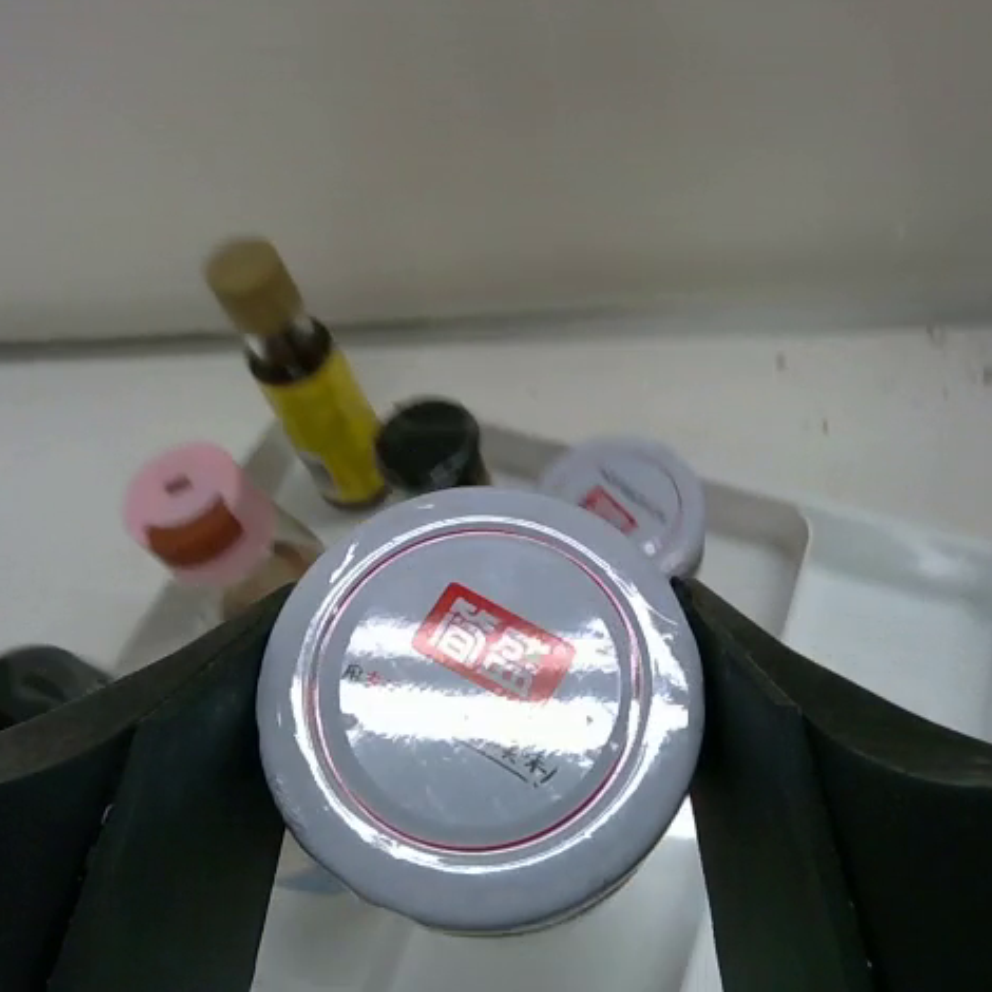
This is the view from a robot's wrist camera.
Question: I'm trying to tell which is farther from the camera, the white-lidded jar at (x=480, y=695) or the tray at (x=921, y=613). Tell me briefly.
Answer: My answer is the tray.

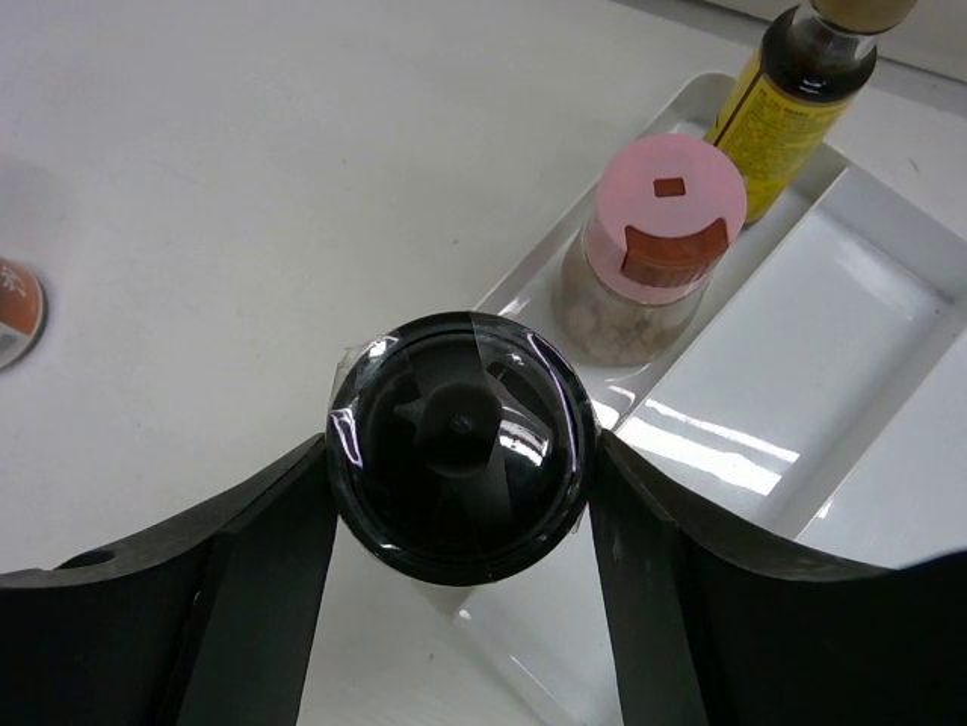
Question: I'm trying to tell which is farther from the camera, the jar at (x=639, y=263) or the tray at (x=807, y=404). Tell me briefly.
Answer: My answer is the tray.

